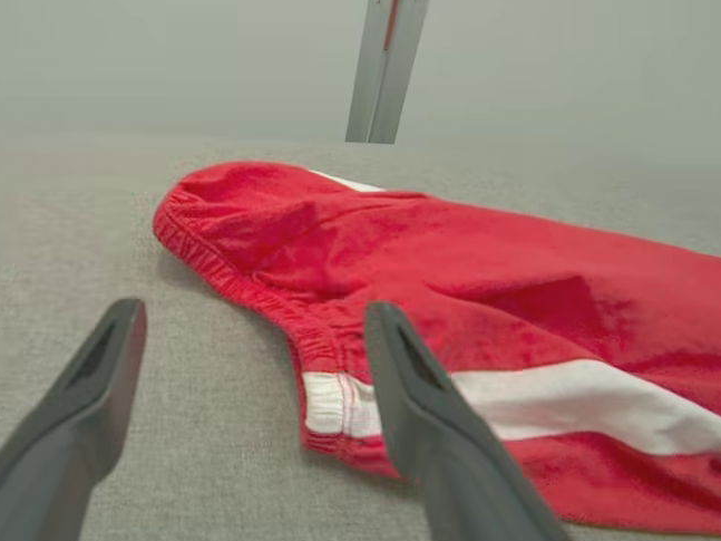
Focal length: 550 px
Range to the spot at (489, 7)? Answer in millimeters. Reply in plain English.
774 millimetres.
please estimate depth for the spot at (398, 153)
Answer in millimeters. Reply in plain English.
Estimated at 478 millimetres.
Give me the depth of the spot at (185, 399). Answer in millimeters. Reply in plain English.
215 millimetres.
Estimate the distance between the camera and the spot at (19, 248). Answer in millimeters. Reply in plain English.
Around 275 millimetres.
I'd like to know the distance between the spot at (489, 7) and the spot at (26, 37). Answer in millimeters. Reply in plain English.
I get 617 millimetres.
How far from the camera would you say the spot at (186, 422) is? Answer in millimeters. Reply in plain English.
Approximately 207 millimetres.
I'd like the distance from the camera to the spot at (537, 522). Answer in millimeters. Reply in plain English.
I'd say 68 millimetres.
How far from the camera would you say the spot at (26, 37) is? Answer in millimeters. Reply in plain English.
The spot at (26, 37) sits about 645 millimetres away.
